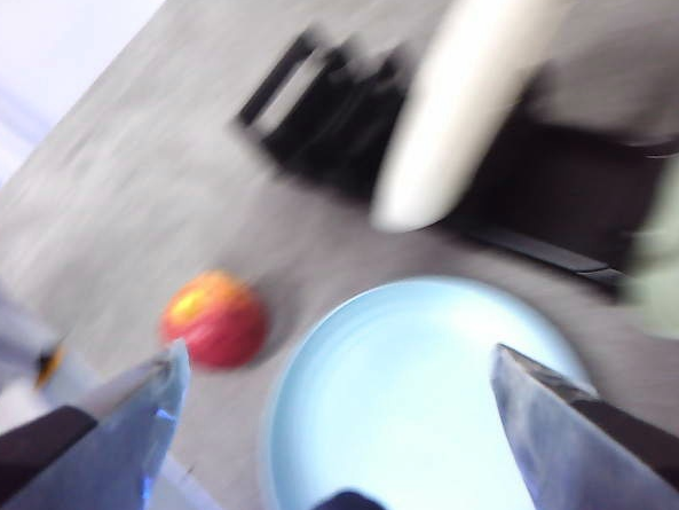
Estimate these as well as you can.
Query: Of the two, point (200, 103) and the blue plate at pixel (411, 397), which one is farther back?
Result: Point (200, 103)
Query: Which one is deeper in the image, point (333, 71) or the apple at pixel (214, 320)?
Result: Point (333, 71)
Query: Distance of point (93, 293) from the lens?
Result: 52.9 cm
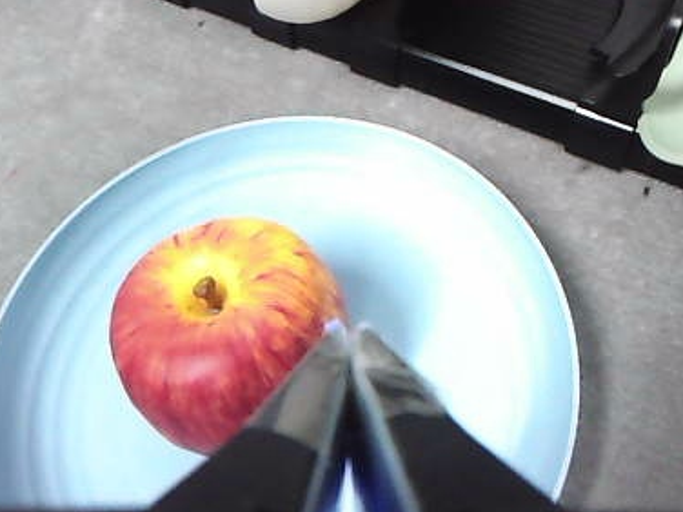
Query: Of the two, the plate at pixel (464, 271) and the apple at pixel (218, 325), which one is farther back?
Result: The plate
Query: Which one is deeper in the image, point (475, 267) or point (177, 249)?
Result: Point (475, 267)
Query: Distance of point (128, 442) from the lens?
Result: 28.8 cm
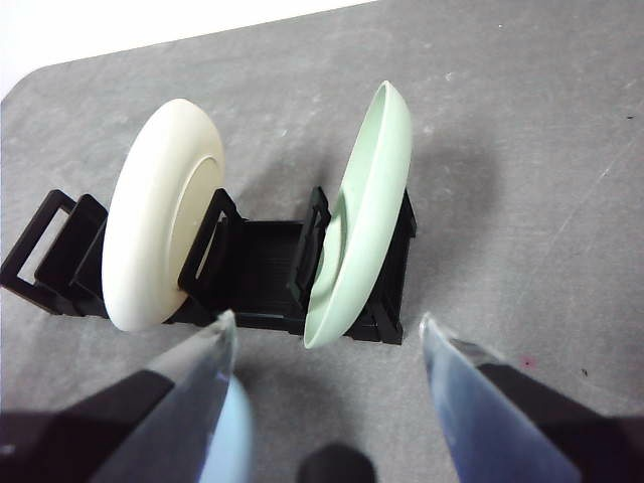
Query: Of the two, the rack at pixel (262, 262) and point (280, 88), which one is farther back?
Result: Point (280, 88)
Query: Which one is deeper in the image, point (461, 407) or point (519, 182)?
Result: Point (519, 182)
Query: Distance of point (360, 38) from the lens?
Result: 62.3 cm
